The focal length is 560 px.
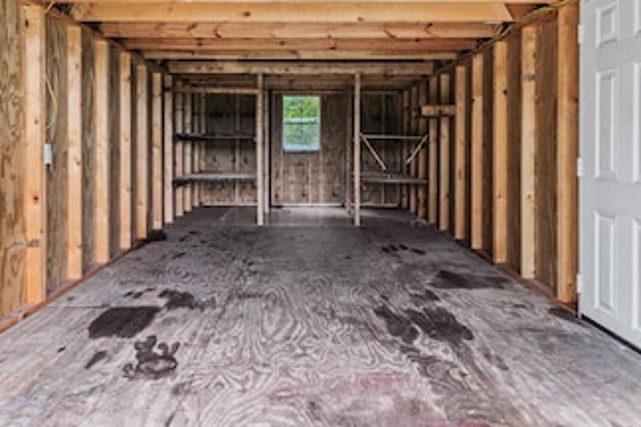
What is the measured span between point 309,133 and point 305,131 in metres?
0.08

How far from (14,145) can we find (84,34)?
143cm

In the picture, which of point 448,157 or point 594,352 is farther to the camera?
point 448,157

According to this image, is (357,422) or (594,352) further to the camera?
(594,352)

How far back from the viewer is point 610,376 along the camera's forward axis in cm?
280

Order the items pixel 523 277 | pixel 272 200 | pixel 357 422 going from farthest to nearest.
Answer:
pixel 272 200, pixel 523 277, pixel 357 422

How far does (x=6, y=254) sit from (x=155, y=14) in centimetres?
191

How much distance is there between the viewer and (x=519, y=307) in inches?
154

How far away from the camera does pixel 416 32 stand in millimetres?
4744

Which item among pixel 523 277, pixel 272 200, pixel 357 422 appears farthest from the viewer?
pixel 272 200

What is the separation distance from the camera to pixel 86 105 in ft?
15.2

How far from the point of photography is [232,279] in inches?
179

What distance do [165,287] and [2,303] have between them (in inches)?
45.4

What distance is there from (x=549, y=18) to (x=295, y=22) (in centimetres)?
194

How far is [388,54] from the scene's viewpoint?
6114 mm

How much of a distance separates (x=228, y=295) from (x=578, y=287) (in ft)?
7.63

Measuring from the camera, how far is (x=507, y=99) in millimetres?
4955

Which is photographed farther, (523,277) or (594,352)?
(523,277)

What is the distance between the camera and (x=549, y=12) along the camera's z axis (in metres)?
3.91

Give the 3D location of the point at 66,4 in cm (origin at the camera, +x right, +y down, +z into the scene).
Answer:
(-188, -155, 395)

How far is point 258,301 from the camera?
3.96 metres

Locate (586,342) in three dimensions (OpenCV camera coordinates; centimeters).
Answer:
(145, 68, 325)

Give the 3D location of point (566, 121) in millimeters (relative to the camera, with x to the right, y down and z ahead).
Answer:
(1659, -640, 3807)
